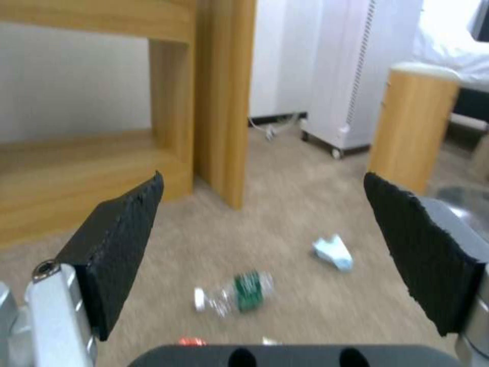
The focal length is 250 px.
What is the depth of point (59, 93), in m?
0.85
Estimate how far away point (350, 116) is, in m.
1.10
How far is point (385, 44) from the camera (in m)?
1.09
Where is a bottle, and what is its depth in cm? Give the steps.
Position in the image: (243, 293)
Edges: (196, 307), (272, 283)
Size in the image = √((272 − 196)² + (307 − 283)²) = 80 px
True size ≈ 14.5 cm
Depth = focal length × true size / size in the image = 250 × 14.5 / 80 = 45.3 cm
